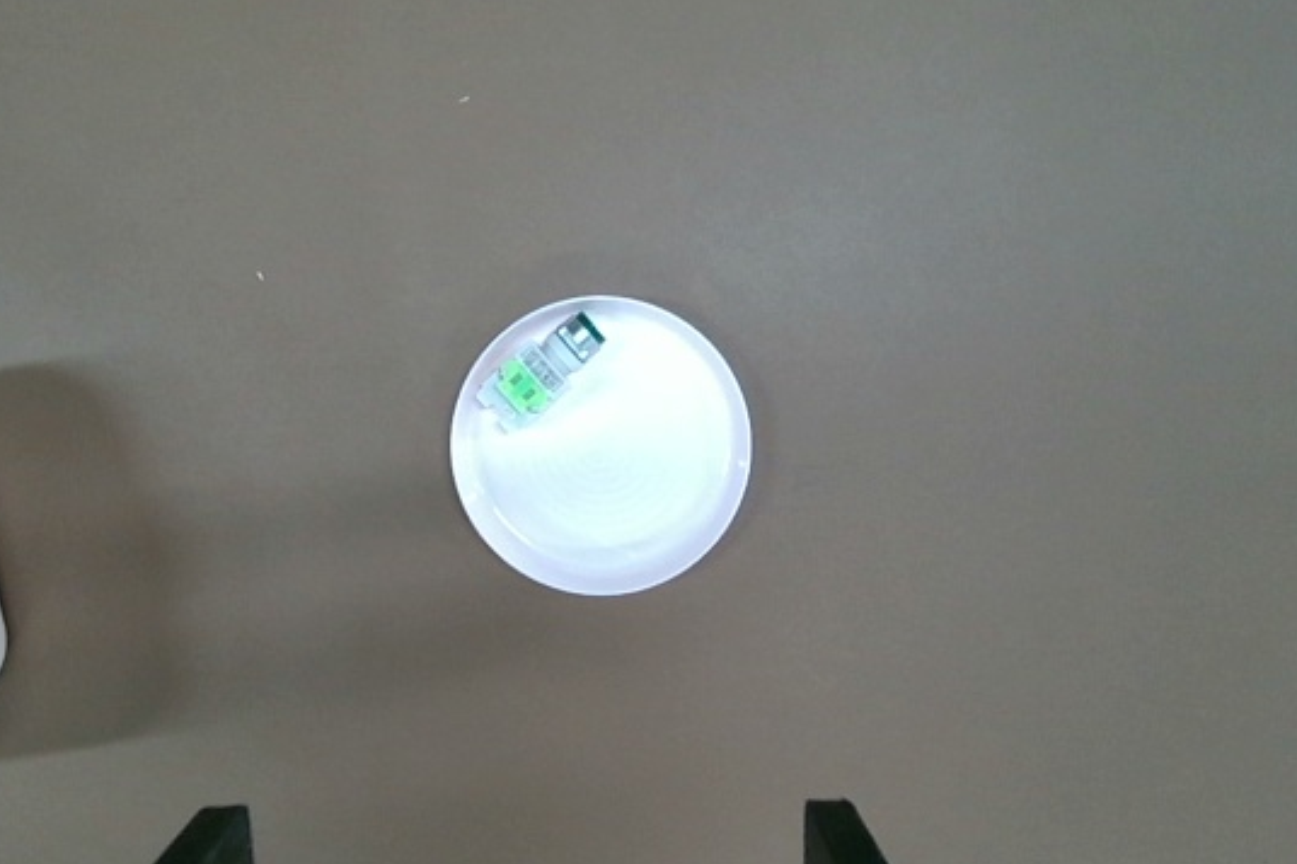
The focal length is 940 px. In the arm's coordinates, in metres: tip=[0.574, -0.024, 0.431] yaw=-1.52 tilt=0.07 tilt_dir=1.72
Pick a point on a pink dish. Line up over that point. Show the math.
Pink dish: pixel (635, 514)
Where the gripper would land: (614, 491)
Error right in the image ≈ 0.012 m
Error up in the image ≈ -0.015 m
Image right, in the arm's axes = (cos(yaw), sin(yaw)) = (cos(-1.52), sin(-1.52)) = (0.051, -0.999)
Image up, in the arm's axes = (-sin(yaw), cos(yaw)) = (0.999, 0.051)
Move = error right × image right + error up × image up = 0.012 × (0.051, -0.999) + (-0.015) × (0.999, 0.051) = (-0.014, -0.013) m
Goal = tip + move = (0.574, -0.024) + (-0.014, -0.013) = (0.560, -0.037) m
Length of the move = √((-0.014)² + (-0.013)²) = 0.019 m
Lined up already (within 0.02 m)? 0.019 < 0.02, so yes
